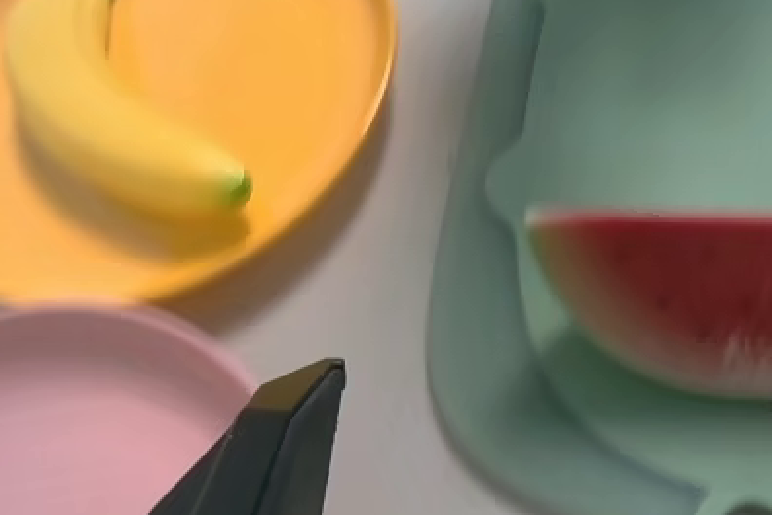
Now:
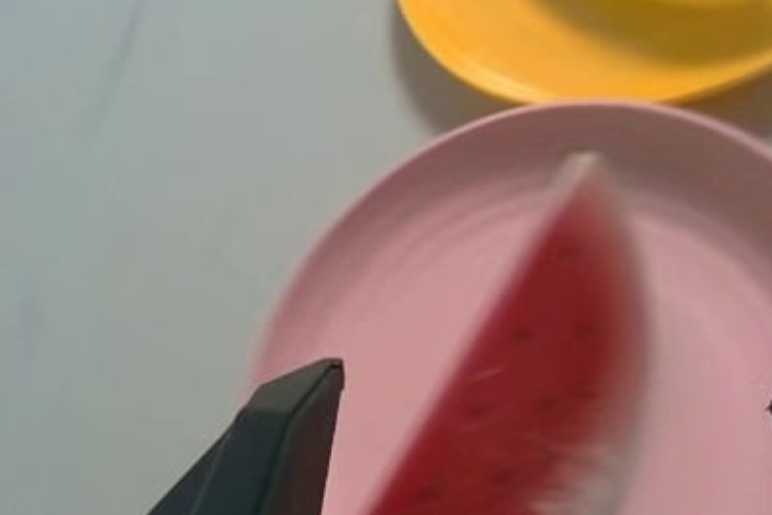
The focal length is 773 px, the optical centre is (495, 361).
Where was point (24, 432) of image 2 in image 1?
out of view
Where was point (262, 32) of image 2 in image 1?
out of view
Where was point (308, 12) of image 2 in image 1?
out of view
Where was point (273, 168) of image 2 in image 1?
out of view
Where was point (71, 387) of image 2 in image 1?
out of view
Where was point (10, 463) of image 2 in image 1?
out of view
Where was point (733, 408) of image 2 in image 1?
out of view
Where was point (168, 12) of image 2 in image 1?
out of view
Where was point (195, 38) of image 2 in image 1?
out of view
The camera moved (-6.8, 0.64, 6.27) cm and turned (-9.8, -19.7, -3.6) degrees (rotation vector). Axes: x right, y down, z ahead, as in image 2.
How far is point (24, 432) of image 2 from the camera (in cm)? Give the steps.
Match in image 1: out of view, so can't triangulate
Estimated depth ≈ 33.9 cm
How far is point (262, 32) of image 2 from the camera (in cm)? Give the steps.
Match in image 1: out of view, so can't triangulate
Estimated depth ≈ 32.6 cm
